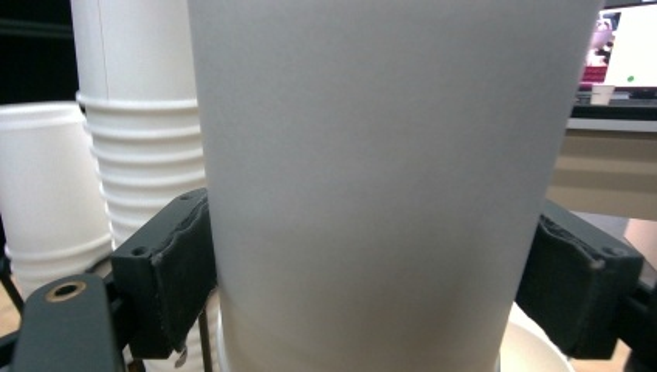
Calculate the distance from point <571, 189> to point <186, 161>.
(A) 14.993 metres (B) 3.407 metres (C) 1.624 metres (D) 7.147 metres
C

Checking: how far is point <612, 268> from my camera right now?
(A) 0.021 metres (B) 0.036 metres (C) 0.061 metres
C

Report the depth value at point <203, 285>.
(A) 0.079 metres (B) 0.133 metres (C) 0.380 metres (D) 0.225 metres
A

How far from the camera would you say point <186, 161> is?
(A) 0.427 metres (B) 0.211 metres
B

Between point <571, 189> and point <552, 236>, what's closest to the camera?
(A) point <552, 236> (B) point <571, 189>
A

how far away is point <237, 121> from point <371, 267>
0.031 metres

Looking at this photo, what's the depth of point <371, 267>?
(A) 0.054 metres (B) 0.083 metres
A

Guess how far point <237, 121> is from the lens.
(A) 0.097 metres (B) 0.051 metres
B

